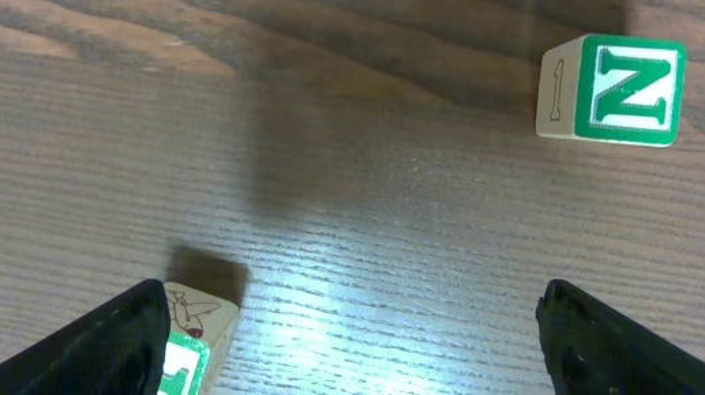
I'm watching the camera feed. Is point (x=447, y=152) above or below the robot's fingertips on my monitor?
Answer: Point (x=447, y=152) appears above the robot's fingertips in the photo.
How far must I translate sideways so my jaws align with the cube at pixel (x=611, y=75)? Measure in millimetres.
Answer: Probably 74 millimetres right.
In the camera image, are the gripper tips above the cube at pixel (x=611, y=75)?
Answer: No.
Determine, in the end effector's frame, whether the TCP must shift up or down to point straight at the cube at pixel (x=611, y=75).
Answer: You'd move up.
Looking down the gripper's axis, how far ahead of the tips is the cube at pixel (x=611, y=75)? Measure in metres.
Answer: About 0.049 metres along the axis.
